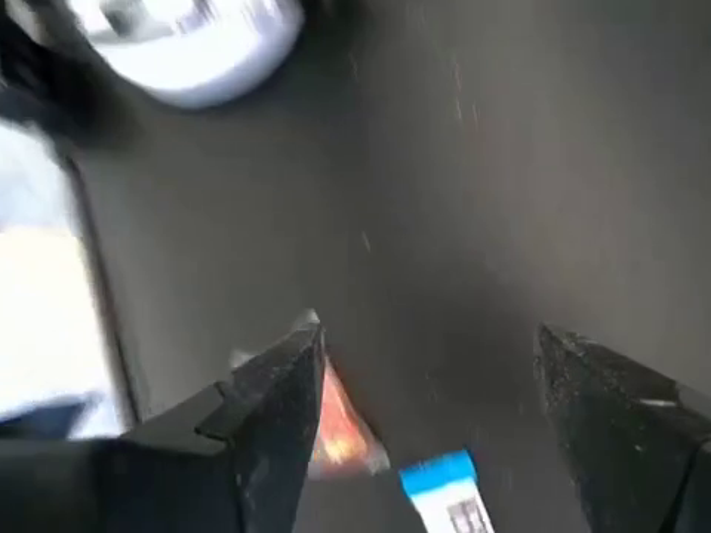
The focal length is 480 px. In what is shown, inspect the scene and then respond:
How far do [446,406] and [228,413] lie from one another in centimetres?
17.8

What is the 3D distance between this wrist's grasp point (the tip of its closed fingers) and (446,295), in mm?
126

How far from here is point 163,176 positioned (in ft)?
0.93

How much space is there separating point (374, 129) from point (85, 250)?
181 millimetres

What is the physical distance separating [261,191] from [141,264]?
0.08 meters

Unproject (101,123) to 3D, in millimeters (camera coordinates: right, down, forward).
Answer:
(-152, -86, 297)

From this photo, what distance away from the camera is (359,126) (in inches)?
9.94

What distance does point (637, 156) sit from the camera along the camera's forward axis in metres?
0.21

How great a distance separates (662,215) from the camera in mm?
208

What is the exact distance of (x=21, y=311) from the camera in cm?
29.7

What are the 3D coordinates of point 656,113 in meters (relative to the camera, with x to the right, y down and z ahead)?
(0.141, -0.072, 0.213)

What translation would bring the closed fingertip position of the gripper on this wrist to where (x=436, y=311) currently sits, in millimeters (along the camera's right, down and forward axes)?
(21, 4, 124)

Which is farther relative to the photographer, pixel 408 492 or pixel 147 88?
pixel 147 88

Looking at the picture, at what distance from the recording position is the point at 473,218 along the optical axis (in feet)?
0.76

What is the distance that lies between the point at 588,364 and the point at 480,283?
0.15 metres

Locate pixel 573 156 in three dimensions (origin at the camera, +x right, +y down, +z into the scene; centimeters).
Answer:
(10.5, -5.3, 22.1)

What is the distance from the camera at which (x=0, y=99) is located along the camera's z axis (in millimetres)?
254

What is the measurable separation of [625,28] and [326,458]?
0.820ft

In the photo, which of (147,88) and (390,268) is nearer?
(390,268)

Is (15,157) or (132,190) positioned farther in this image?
(15,157)

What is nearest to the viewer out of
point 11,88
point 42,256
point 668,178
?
point 668,178

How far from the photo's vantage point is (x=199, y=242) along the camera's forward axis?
271mm

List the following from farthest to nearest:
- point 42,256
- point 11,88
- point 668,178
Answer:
point 42,256
point 11,88
point 668,178

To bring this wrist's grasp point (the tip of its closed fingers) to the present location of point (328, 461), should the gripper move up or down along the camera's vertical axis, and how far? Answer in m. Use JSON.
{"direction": "down", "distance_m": 0.074}

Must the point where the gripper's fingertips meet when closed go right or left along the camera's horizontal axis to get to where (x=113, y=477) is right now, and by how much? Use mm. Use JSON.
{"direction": "left", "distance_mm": 37}

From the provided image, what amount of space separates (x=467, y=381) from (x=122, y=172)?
228 mm

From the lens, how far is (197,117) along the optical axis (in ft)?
0.92
